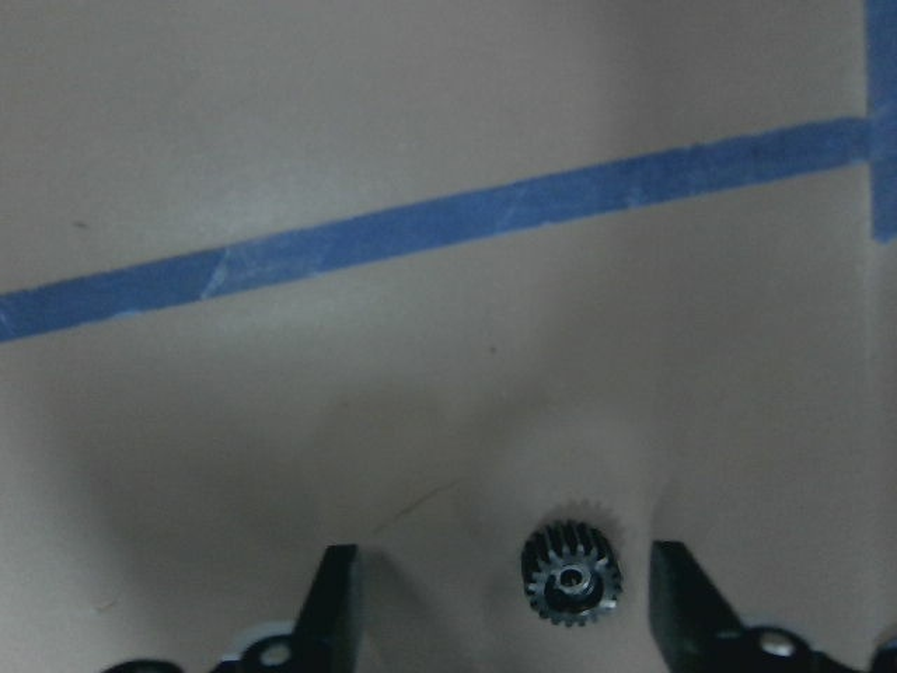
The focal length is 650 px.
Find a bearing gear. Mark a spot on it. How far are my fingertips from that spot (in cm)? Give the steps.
Where the fingertips would meet: pixel (502, 572), depth ≈ 16.0 cm
Bearing gear: pixel (568, 561), depth ≈ 14.9 cm
Ahead = object depth - fingertip depth = 14.9 - 16.0 = -1.1 cm
Right of the fingertips ≈ 1.4 cm
Down from the fingertips ≈ -0.6 cm
Total distance = √(ahead² + right² + down²) = √((-1.1)² + 1.4² + (-0.6)²) = 1.9 cm
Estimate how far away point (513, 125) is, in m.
0.129
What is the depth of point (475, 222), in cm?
13.4
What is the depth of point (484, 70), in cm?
12.6
